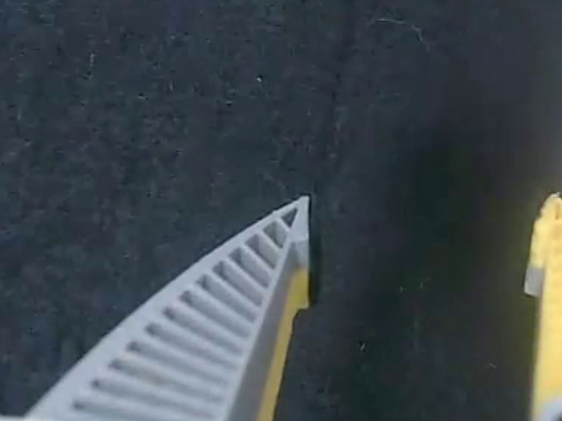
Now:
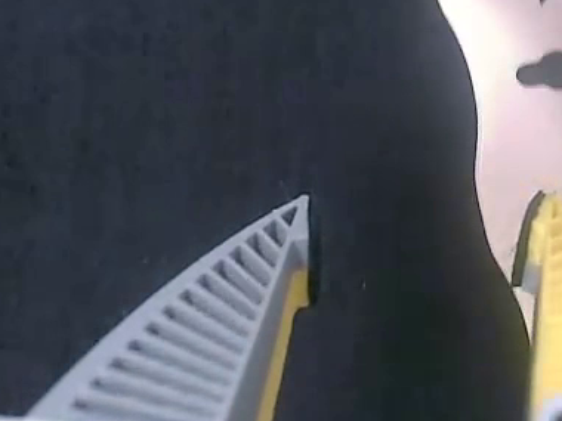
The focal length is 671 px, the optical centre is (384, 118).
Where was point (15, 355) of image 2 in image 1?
[428, 225]
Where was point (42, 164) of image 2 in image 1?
[476, 37]
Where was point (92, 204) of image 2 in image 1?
[522, 89]
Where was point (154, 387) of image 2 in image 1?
on the gripper
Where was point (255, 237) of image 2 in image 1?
on the gripper
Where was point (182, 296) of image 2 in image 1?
on the gripper
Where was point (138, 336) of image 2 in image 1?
on the gripper
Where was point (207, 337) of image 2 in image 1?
on the gripper
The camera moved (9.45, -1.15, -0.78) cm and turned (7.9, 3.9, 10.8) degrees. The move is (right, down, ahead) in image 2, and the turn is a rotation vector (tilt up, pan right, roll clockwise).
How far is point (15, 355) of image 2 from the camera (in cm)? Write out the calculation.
Same point in image 1: (428, 225)
Lens distortion: small
With the camera's turn undone = (428, 225) rotated by (-7.9, -3.9, -10.8) degrees = (412, 315)
Shift in x = 412 - 15 = 397 px
Pixels from centre = 412 - 384 = 28 px
Depth = (focal length * move right - pixels from centre * move ahead) / shift = (671 * 9.45 - 28 * (-0.78)) / 397 = (6340.95 - (-21.84)) / 397 = 6362.79 / 397 = 16.0 cm
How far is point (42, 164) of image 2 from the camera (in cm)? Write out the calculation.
Same point in image 1: (476, 37)
Lens distortion: small
With the camera's turn undone = (476, 37) rotated by (-7.9, -3.9, -10.8) degrees = (422, 118)
Shift in x = 422 - 42 = 380 px
Pixels from centre = 422 - 384 = 38 px
Depth = (focal length * move right - pixels from centre * move ahead) / shift = (671 * 9.45 - 38 * (-0.78)) / 380 = (6340.95 - (-29.64)) / 380 = 6370.59 / 380 = 16.8 cm
